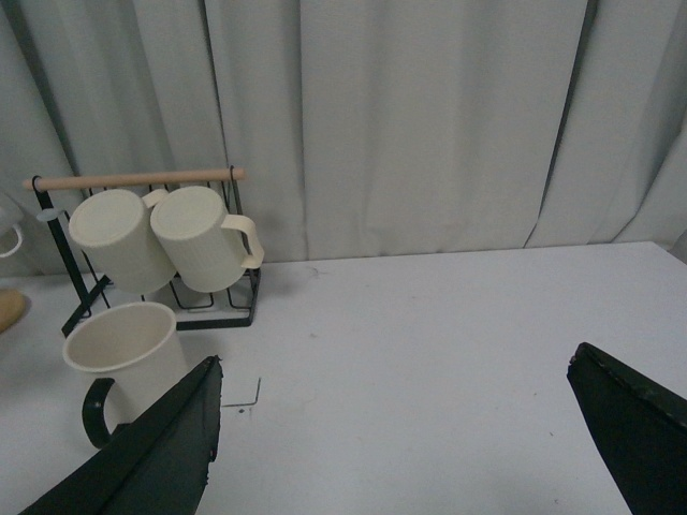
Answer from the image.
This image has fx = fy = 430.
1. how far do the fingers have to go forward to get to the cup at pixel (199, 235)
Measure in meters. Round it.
0.30 meters along the approach axis.
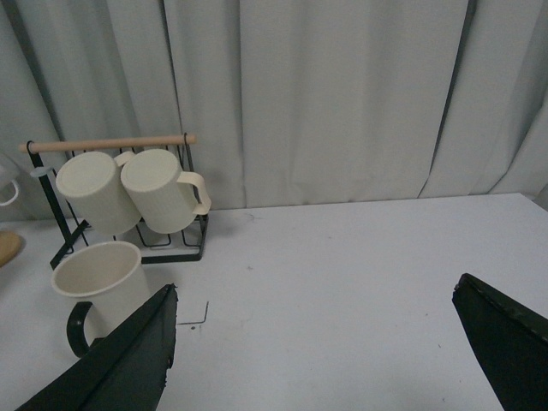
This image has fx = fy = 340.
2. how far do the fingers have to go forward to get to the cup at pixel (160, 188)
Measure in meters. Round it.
0.30 meters along the approach axis.
